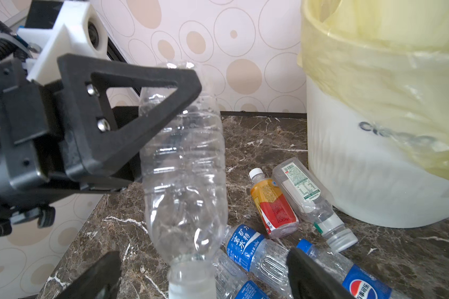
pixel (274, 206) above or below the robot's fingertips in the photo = Above.
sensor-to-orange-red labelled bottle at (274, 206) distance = 32.4 cm.
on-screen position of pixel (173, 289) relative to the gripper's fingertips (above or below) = Below.
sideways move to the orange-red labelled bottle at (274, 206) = Right: 13.0 cm.
